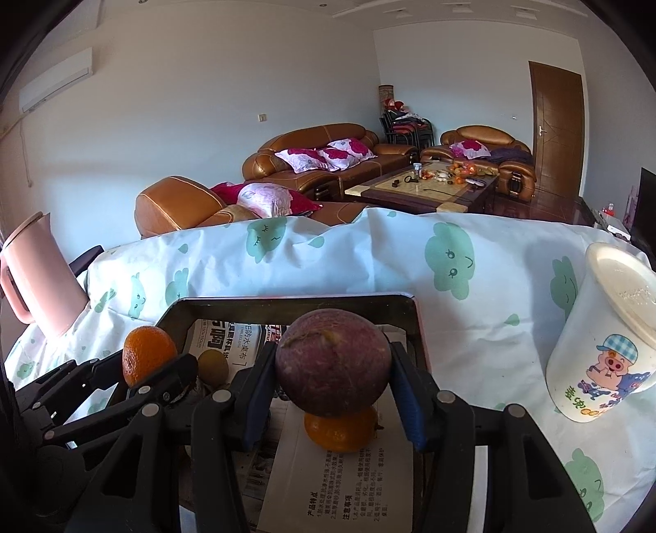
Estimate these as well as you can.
farthest of the small orange fruit at pixel (345,433) and the round purple passion fruit at pixel (333,359):
the small orange fruit
the round purple passion fruit at pixel (333,359) real width:
46 millimeters
